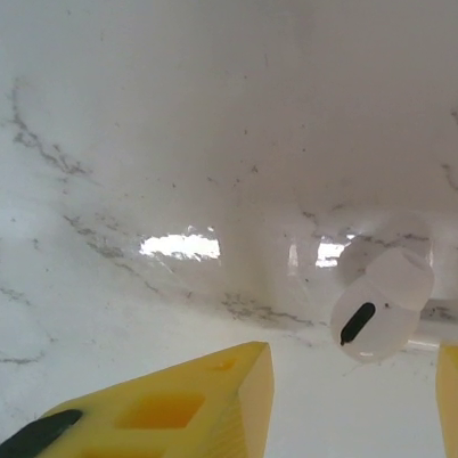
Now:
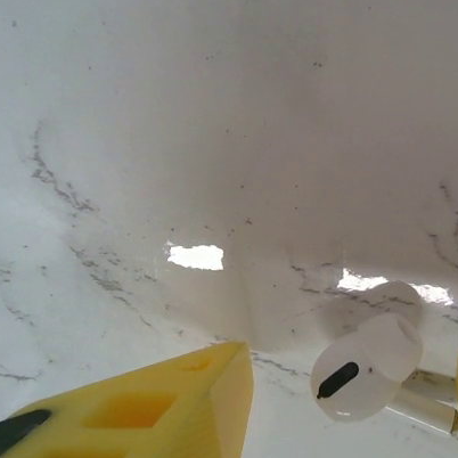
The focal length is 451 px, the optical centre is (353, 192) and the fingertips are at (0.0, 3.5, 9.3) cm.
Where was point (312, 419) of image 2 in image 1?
[334, 366]
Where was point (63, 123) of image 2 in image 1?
[43, 79]
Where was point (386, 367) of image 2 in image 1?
[407, 302]
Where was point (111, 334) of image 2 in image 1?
[115, 304]
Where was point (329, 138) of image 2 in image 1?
[335, 72]
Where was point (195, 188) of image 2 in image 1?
[195, 139]
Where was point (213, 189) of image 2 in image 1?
[215, 139]
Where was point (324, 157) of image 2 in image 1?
[330, 93]
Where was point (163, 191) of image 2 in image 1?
[160, 146]
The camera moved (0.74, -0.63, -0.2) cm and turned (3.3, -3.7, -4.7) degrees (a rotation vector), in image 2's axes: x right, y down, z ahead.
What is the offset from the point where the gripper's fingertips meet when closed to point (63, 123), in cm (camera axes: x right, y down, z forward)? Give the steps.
Same point in image 1: (43, 79)
Lens distortion: small
With the camera's turn undone = (43, 79) rotated by (-3.3, 3.7, 4.7) degrees = (96, 88)
Shift in y = 88 − 123 = -35 px
Pixels from centre = 88 − 192 = -104 px
Depth = (focal length × move down − pixels from centre × move ahead) ÷ shift = (451 × (-0.63) − (-104) × (-0.2)) ÷ (-35) = (-284.13 − 20.8) ÷ (-35) = -304.93 ÷ (-35) = 8.7 cm
Right of the camera = (x − centre x) × depth ÷ focal length = (63 − 353) × 8.7 ÷ 451 = -5.6 cm
Down from the camera = (y − centre y) × depth ÷ focal length = (123 − 192) × 8.7 ÷ 451 = -1.3 cm
Offset = (right, down, depth) − fingertips = (-5.6, -1.3, 8.7) − (0.0, 3.5, 9.3) = (-5.6, -4.8, -0.6) cm
Between the fingers? no
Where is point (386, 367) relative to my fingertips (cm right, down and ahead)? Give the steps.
Same point in image 1: (407, 302)
Lens distortion: small
With the camera's turn undone = (407, 302) rotated by (-3.3, 3.7, 4.7) degrees = (427, 337)
Shift in x = 427 − 386 = 41 px
Pixels from centre = 427 − 353 = 74 px
Depth = (focal length × move right − pixels from centre × move ahead) ÷ shift = (451 × 0.74 − 74 × (-0.2)) ÷ 41 = (333.74 − (-14.8)) ÷ 41 = 348.54 ÷ 41 = 8.5 cm
Right of the camera = (x − centre x) × depth ÷ focal length = (386 − 353) × 8.5 ÷ 451 = 0.6 cm
Down from the camera = (y − centre y) × depth ÷ focal length = (367 − 192) × 8.5 ÷ 451 = 3.3 cm
Offset = (right, down, depth) − fingertips = (0.6, 3.3, 8.5) − (0.0, 3.5, 9.3) = (0.6, -0.2, -0.8) cm
Between the fingers? yes
